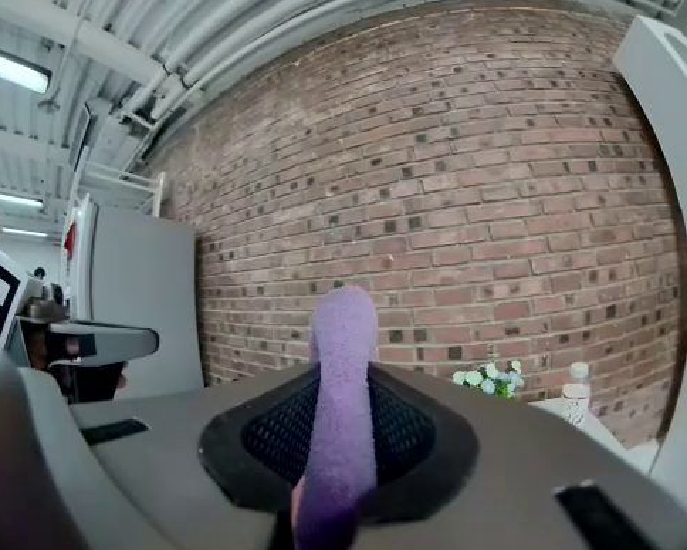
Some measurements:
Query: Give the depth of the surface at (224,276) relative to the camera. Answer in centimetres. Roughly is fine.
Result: Roughly 98 centimetres from the viewpoint.
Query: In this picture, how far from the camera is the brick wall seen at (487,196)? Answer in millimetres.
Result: About 560 millimetres from the camera.
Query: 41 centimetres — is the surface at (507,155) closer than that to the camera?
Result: No.
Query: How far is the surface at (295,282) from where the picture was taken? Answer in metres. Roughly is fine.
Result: The depth is 0.81 metres.
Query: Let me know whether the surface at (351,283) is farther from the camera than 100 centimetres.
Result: No.
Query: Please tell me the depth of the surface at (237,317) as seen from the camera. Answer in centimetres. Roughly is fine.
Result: I'd say 94 centimetres.
